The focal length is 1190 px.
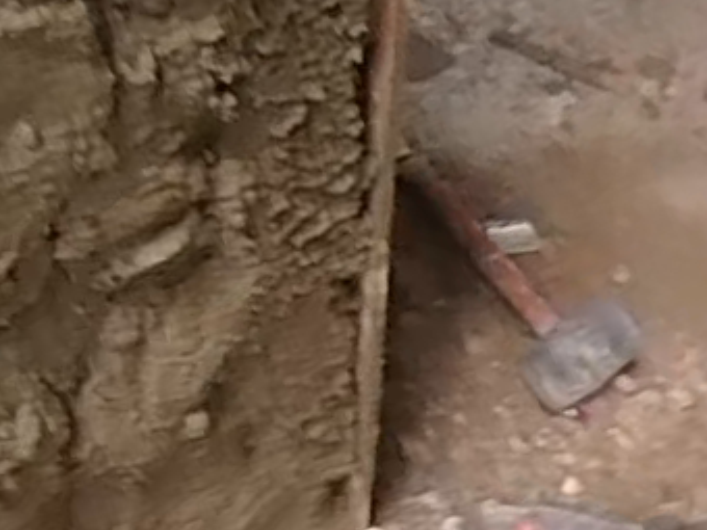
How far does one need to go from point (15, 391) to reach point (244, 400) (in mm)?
150

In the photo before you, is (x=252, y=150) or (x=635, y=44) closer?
(x=252, y=150)

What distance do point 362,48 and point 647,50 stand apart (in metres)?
0.895

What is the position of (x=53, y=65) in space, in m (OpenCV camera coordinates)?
(-0.103, -0.068, 0.408)

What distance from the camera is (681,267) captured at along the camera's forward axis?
110.0 cm

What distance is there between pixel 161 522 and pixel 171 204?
0.269 meters

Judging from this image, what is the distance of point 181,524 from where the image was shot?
0.709 m

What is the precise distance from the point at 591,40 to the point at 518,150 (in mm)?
218

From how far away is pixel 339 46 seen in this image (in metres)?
0.496

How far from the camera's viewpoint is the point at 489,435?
3.151 ft

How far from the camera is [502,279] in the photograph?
3.371ft

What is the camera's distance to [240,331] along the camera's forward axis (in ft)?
1.903

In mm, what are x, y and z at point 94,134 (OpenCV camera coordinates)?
(-95, -48, 439)

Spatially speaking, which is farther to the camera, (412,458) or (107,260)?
(412,458)

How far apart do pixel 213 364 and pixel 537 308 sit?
0.490m

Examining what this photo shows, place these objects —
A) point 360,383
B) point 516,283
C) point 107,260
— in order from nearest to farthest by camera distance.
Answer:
1. point 107,260
2. point 360,383
3. point 516,283

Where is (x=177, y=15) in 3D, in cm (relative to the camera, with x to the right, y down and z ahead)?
(-6.3, -8.9, 42.8)

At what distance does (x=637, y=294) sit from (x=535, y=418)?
0.181 meters

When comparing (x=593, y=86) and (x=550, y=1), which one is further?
(x=550, y=1)

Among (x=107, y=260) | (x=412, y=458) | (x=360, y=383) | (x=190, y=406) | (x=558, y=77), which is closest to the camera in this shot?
(x=107, y=260)

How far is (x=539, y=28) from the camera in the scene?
4.460 ft

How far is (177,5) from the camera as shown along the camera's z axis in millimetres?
426

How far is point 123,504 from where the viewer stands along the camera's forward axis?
2.183ft
